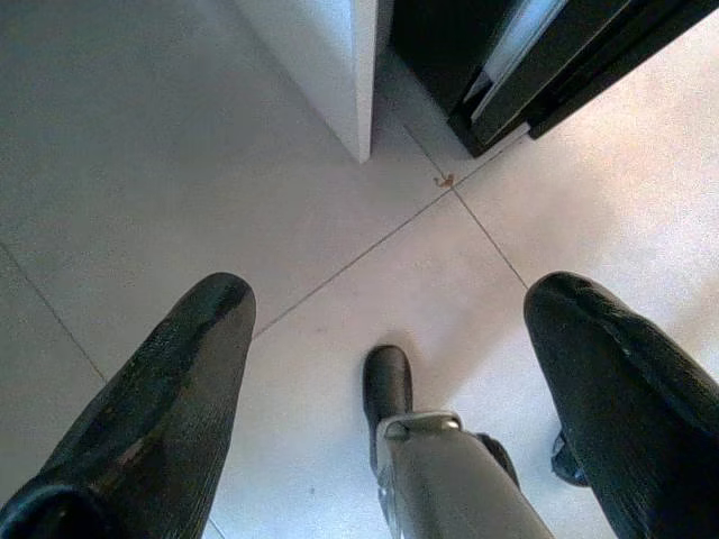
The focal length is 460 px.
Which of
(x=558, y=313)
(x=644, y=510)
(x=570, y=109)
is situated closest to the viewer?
(x=644, y=510)

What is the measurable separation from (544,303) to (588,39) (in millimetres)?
299

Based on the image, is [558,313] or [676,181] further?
[676,181]

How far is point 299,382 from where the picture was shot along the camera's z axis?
2.068 feet

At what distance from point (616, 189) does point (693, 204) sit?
0.365ft

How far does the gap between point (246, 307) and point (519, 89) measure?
42.6 centimetres

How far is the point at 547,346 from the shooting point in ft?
0.317

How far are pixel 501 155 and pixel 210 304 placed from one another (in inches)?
24.63

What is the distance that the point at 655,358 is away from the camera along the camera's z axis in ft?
0.221

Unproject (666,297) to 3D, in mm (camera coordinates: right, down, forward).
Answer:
(430, 41, 642)

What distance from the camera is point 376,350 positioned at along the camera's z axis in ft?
2.078

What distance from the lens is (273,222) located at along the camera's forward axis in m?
0.631

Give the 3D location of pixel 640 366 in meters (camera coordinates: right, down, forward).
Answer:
(0.041, 0.015, 0.068)

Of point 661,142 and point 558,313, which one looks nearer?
point 558,313

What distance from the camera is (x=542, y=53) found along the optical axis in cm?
36.6

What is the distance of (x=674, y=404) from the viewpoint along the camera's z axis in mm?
62

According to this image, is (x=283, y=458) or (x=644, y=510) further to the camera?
(x=283, y=458)

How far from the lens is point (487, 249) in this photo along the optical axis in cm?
64.1

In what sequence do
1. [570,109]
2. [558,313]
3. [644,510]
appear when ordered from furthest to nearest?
[570,109]
[558,313]
[644,510]

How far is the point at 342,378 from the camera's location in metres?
0.633

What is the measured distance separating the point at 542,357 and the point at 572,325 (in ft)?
0.056

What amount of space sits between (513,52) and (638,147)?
1.133ft

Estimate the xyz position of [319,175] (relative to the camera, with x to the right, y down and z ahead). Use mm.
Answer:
(-61, -128, 636)
